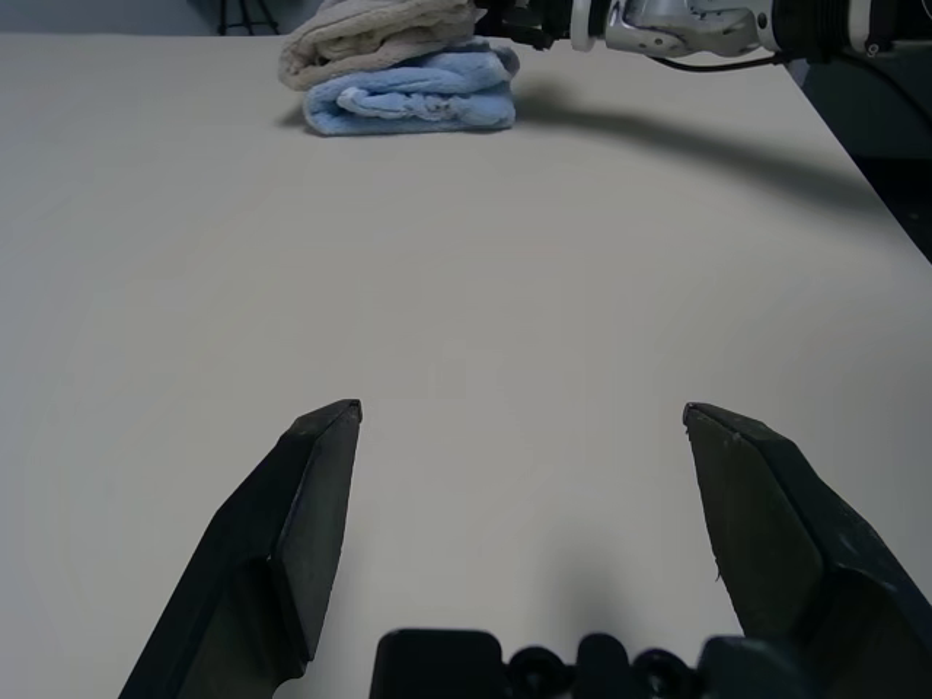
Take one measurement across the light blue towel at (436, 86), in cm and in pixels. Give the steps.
Physical size ≈ 16.6 cm
Edge pixels: (309, 92), (509, 83)
Size in the image = sqrt((509 - 309)^2 + (92 - 83)^2) = 200 px
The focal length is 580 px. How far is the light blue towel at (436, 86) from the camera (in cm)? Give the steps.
Depth = focal length * physical size / size in the image = 580 * 16.6 / 200 = 48.1 cm
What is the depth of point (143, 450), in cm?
22.9
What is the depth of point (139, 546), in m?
0.196
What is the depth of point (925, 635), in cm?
6.4
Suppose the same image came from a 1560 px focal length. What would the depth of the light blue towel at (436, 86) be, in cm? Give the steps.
Depth = focal length * physical size / size in the image = 1560 * 16.6 / 200 = 129.5 cm
